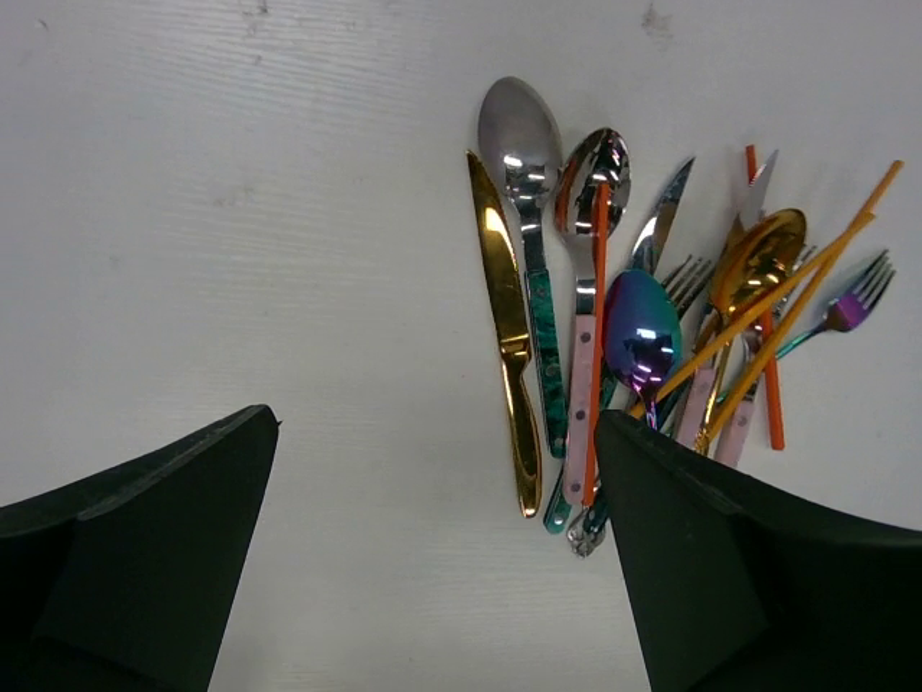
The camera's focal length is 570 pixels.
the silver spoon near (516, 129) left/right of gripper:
Right.
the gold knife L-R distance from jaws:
Right 1.3 inches.
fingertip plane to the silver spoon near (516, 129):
7.2 inches.
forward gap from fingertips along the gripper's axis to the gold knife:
5.3 inches.
